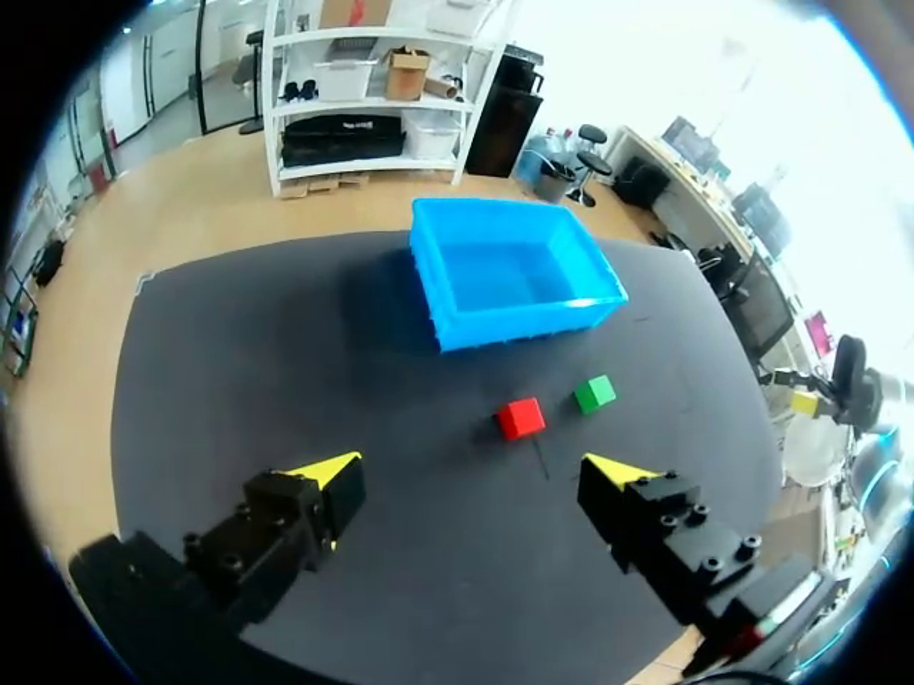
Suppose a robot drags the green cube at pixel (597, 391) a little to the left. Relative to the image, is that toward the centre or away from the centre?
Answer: toward the centre
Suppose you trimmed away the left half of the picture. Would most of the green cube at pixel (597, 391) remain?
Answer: yes
